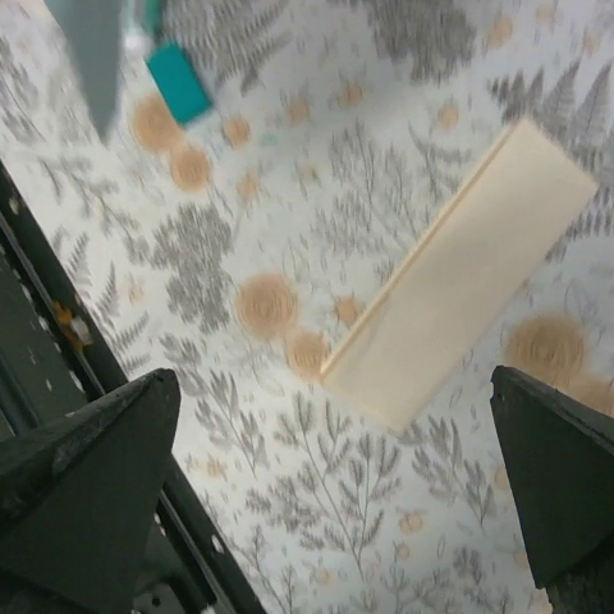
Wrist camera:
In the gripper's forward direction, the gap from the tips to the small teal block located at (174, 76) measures 265 mm.
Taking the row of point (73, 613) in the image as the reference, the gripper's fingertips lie above it.
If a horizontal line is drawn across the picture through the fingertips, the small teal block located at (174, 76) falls above it.
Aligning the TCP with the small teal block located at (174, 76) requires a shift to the left.
